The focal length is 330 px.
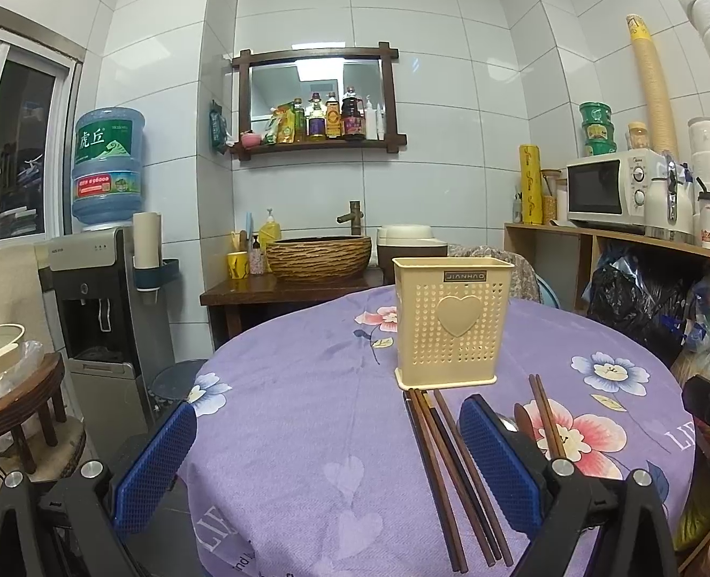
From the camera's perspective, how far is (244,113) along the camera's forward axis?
1.283 metres

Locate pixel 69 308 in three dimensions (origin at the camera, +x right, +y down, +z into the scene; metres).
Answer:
(-0.907, 0.048, 0.756)

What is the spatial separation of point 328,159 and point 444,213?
577 mm

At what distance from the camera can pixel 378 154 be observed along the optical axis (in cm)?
138.8

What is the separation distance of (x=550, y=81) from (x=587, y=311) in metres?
1.075

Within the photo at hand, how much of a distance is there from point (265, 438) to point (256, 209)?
4.151 ft

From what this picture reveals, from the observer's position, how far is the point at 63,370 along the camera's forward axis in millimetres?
401

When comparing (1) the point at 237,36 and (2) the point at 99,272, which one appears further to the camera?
(1) the point at 237,36

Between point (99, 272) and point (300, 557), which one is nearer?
point (300, 557)

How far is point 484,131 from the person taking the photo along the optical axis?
138.6cm

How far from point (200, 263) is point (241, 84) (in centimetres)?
89.5

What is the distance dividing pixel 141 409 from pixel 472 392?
0.960 m

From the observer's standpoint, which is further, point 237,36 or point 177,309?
point 237,36

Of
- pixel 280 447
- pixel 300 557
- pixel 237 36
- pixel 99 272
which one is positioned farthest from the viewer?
pixel 237 36

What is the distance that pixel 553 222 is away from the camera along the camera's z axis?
1.091 m

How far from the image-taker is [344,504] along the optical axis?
21.1 cm

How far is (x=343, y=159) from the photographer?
138.3 cm

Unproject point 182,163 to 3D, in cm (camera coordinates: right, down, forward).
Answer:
(-57.9, -43.9, 95.7)

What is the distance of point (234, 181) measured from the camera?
136.6cm

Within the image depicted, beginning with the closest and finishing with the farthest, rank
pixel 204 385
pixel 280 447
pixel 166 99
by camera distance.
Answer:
1. pixel 280 447
2. pixel 204 385
3. pixel 166 99

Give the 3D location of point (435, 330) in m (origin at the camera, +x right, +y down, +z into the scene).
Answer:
(0.093, 0.048, 0.371)

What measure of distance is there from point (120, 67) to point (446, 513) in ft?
5.256

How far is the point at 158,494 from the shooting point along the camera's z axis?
0.067 meters
